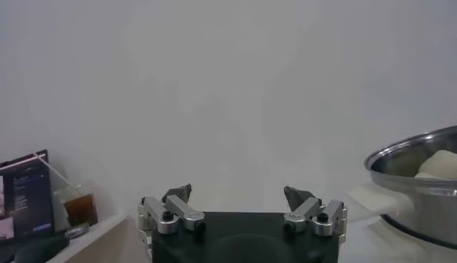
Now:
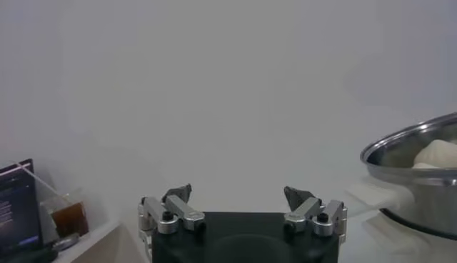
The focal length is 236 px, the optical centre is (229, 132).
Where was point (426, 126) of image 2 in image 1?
[432, 136]
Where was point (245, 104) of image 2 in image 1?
[253, 106]
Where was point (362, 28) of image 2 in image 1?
[373, 36]
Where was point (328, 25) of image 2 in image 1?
[340, 31]
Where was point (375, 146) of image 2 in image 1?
[380, 153]
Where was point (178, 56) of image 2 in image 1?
[190, 57]
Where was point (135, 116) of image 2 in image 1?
[146, 113]
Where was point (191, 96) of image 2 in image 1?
[202, 95]
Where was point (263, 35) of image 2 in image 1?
[275, 39]
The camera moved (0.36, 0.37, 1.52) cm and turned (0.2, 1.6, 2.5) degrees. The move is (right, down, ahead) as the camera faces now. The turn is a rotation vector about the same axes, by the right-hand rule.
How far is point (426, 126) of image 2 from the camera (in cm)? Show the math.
In image 1: (432, 136)
Lens distortion: small
Corrected for the turn = (432, 136) rotated by (-0.2, -1.6, -2.5) degrees = (421, 128)
Disparity in x = 421 - 426 = -5 px, too small to triangulate
Depth ≈ 41.5 cm
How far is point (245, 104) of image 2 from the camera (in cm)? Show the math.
In image 1: (253, 106)
Lens distortion: small
Corrected for the turn = (253, 106) rotated by (-0.2, -1.6, -2.5) degrees = (245, 106)
Disparity in y = 106 - 104 = 2 px, too small to triangulate
Depth ≈ 62.8 cm
